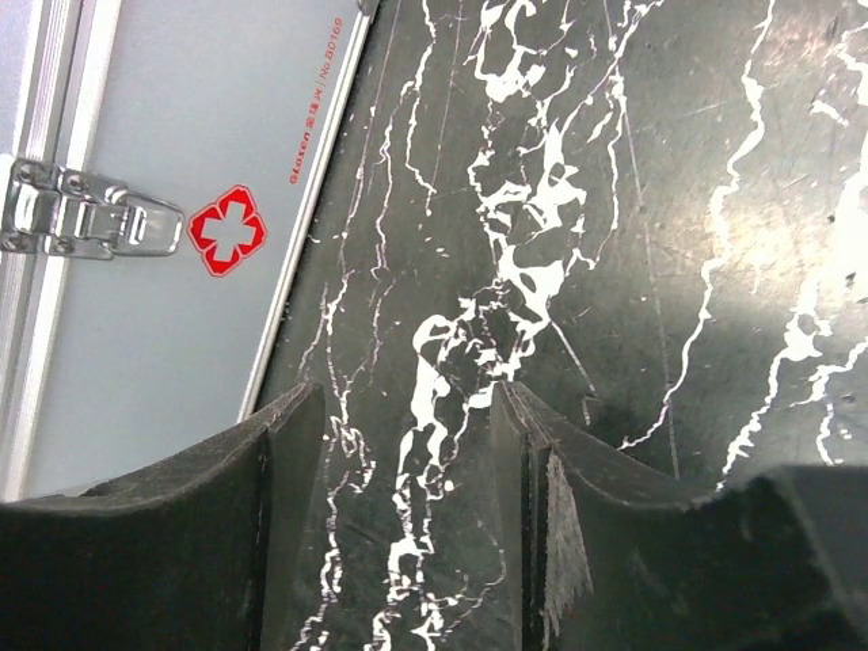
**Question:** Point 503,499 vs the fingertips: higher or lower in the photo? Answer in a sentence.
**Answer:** In the photo, point 503,499 appears lower than the fingertips.

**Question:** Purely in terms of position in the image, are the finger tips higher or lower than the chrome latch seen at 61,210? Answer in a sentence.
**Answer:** The finger tips are lower in the image.

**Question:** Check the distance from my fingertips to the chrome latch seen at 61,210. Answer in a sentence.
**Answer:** Distance from the claw tips to the chrome latch seen at 61,210 is estimated at 122 millimetres.

